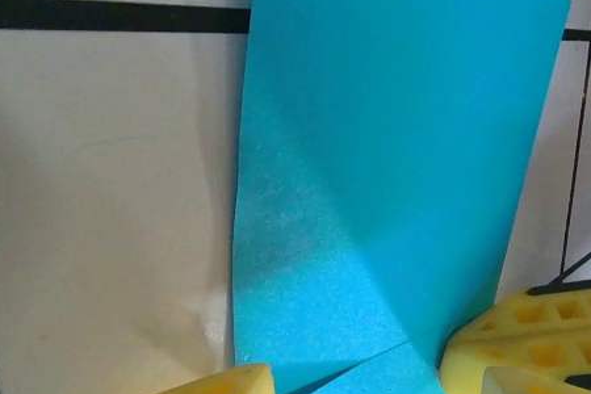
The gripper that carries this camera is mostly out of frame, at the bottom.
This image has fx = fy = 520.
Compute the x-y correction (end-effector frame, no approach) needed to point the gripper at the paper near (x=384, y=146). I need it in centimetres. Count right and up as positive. (0.2, 3.2)
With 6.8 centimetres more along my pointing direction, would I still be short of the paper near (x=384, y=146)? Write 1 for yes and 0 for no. 0
